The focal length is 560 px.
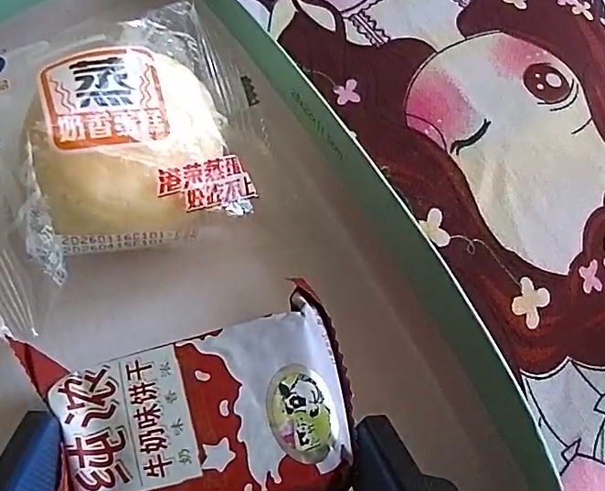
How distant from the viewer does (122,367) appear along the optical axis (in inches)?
4.53

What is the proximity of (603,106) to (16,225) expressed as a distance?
19.9cm

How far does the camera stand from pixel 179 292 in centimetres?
15.3

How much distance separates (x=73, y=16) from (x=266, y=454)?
18.2 centimetres

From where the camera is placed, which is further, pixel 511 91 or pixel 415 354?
pixel 511 91

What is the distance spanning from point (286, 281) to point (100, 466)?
0.235 feet

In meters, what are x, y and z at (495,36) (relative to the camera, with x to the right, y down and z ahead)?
(0.077, -0.079, 0.197)

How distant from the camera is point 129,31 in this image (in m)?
0.131

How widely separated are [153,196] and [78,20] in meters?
0.117

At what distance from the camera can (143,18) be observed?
0.444 ft

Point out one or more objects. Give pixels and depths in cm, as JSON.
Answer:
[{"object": "pink cartoon cloth", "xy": [509, 15], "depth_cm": 20.4}]

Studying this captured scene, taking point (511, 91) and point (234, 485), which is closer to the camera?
point (234, 485)

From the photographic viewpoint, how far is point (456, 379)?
5.40 inches

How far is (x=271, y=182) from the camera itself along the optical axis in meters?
0.163

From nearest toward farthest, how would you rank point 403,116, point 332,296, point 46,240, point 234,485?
point 234,485, point 46,240, point 332,296, point 403,116

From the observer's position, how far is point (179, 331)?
14.8cm

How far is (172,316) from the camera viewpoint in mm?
150

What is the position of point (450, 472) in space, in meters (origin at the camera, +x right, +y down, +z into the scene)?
(0.039, 0.057, 0.132)
